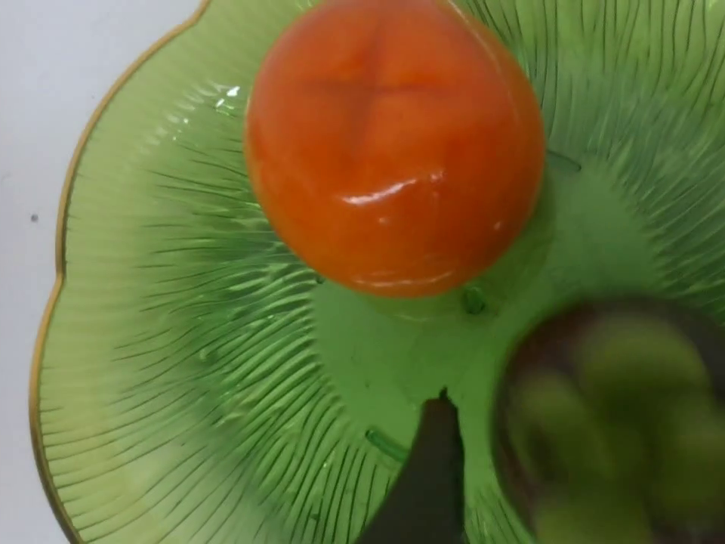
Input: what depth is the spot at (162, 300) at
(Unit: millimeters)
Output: 226 millimeters from the camera.
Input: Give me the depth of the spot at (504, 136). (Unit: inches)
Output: Roughly 6.4 inches.
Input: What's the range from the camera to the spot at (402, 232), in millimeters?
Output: 164 millimeters, roughly.
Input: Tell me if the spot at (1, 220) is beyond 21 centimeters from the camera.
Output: Yes.
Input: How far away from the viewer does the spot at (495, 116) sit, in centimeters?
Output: 16.1 centimeters or so.
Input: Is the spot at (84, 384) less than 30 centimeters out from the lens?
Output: Yes.
